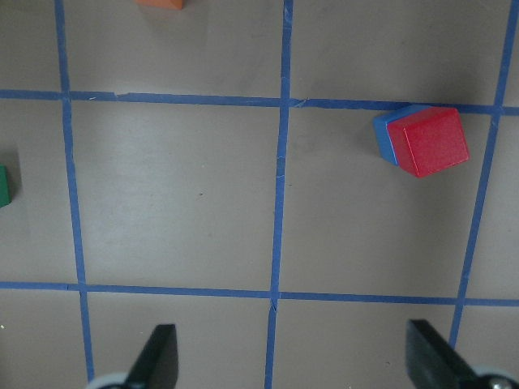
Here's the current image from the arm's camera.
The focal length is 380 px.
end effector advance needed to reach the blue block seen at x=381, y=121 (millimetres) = 240
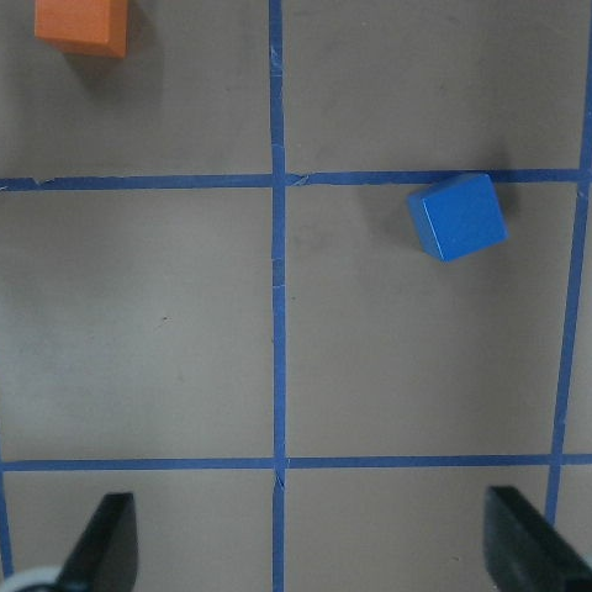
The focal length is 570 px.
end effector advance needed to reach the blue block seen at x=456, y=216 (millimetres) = 246
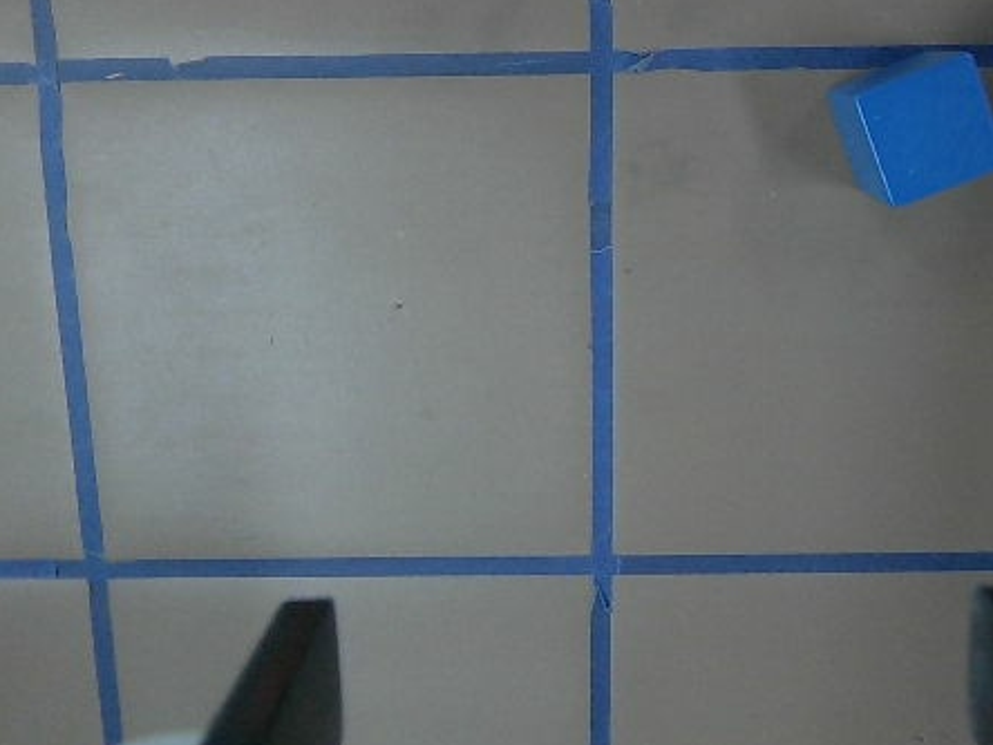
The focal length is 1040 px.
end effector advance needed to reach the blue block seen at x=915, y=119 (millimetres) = 256
